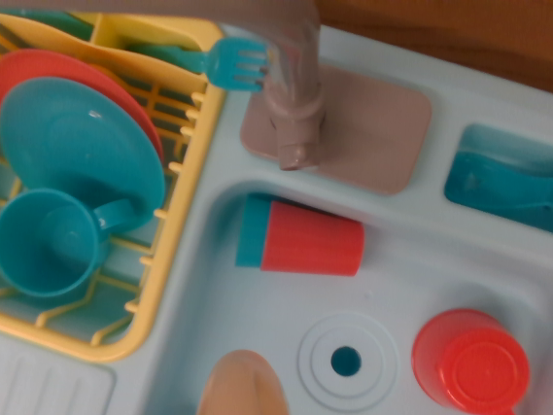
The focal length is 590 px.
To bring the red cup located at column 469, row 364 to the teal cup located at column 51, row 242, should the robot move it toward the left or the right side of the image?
left

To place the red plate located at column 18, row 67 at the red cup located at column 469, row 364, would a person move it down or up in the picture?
down

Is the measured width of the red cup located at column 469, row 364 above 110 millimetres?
nope

